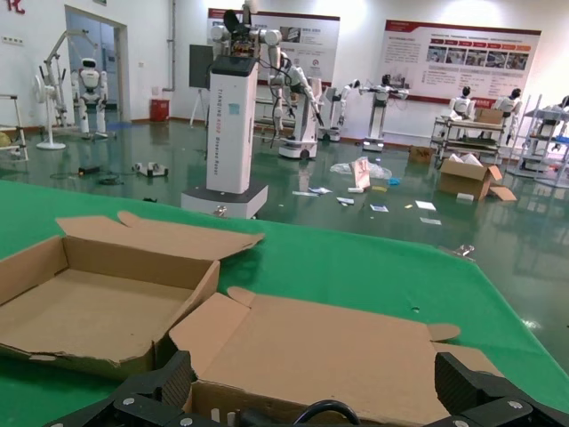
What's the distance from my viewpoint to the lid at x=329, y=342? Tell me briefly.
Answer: 0.39 m or so.
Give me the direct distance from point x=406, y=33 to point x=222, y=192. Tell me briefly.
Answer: My estimate is 5.57 m.
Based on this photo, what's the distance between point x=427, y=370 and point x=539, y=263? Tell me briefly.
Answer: About 3.00 m, straight-line.
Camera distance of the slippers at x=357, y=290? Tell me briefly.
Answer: No slippers in view, so I can't say.
